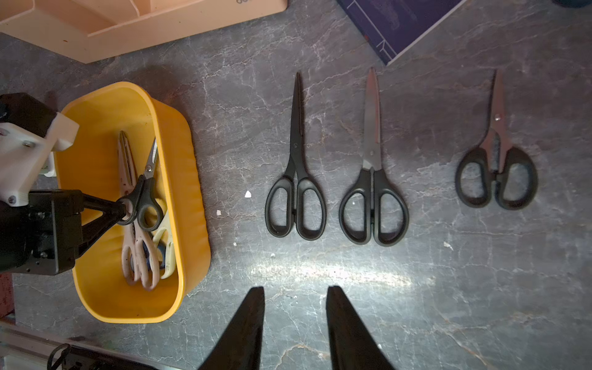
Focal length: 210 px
The dark blue book near (x=393, y=23) sits two hundred forty-two millimetres from the gripper's fingertips.
